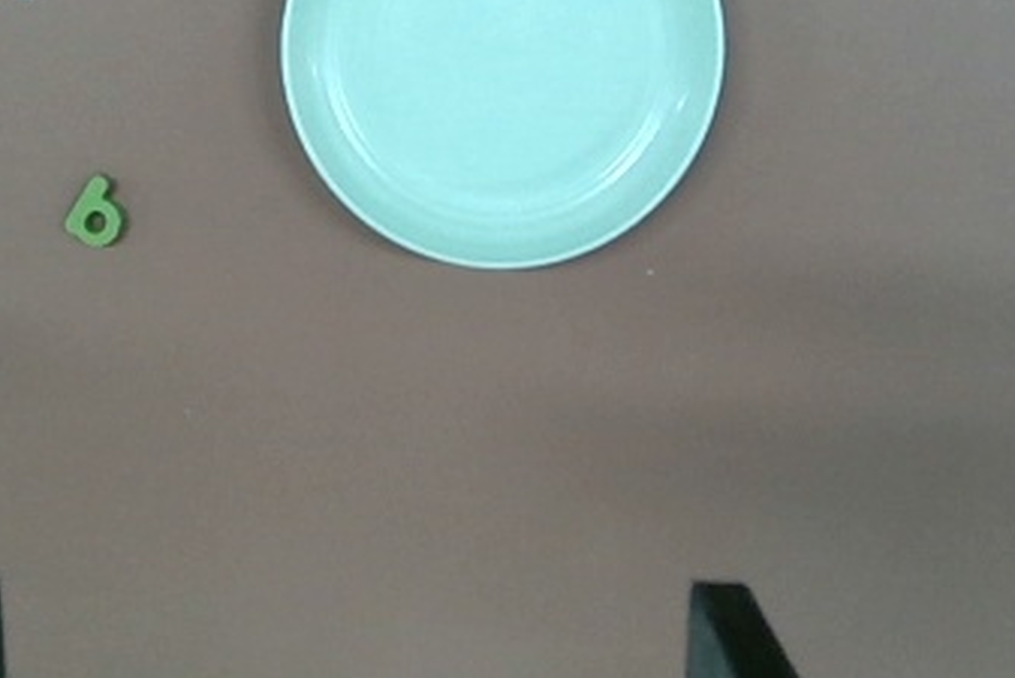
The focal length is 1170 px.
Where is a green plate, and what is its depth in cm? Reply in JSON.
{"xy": [504, 49], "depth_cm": 54.3}
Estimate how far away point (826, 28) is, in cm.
54.2
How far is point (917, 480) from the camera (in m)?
0.578
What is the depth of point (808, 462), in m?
0.579
